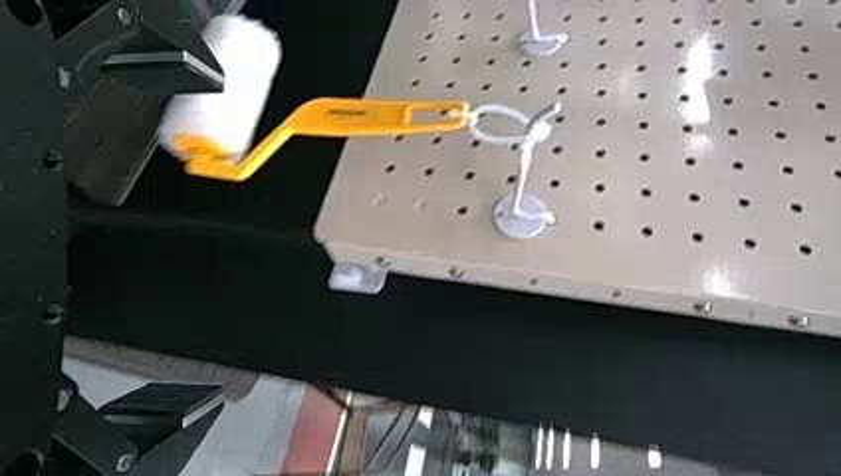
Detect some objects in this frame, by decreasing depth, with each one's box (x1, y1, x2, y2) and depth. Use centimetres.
- white hook stand: [520, 0, 569, 56]; 35.5 cm
- perforated metal board: [315, 0, 841, 335]; 28.9 cm
- white hook stand: [468, 103, 561, 238]; 27.4 cm
- yellow paint roller: [159, 16, 470, 180]; 21.6 cm

